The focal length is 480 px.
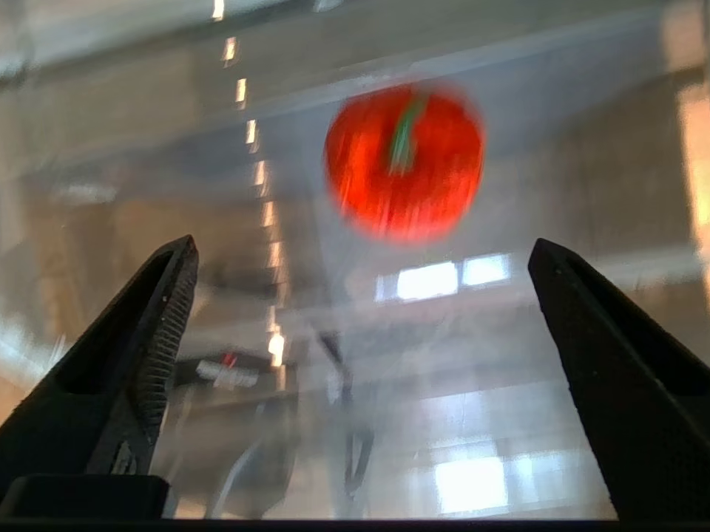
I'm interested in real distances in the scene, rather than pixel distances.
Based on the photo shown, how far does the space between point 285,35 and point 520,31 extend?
15.7 cm

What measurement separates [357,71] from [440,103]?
134mm

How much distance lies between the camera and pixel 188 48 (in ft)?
1.082

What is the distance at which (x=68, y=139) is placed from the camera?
0.339 m

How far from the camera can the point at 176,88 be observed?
13.11 inches

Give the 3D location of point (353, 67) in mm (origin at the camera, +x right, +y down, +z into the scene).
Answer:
(-2, -135, 326)

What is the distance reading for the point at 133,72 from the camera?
33.3 cm

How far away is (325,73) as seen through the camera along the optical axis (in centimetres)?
32.8

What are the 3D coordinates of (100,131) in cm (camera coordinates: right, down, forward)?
(-18.7, -9.8, 33.9)

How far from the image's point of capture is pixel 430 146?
0.698 feet

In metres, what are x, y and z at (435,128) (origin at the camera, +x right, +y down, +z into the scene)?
(0.035, -0.060, 0.212)

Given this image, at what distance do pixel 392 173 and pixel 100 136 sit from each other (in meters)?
0.244

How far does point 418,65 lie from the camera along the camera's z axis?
326mm

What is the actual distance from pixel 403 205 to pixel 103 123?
0.822 ft

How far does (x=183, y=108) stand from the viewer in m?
0.334

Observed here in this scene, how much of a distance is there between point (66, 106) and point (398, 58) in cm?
24.0

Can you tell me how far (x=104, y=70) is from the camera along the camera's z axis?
0.334 metres
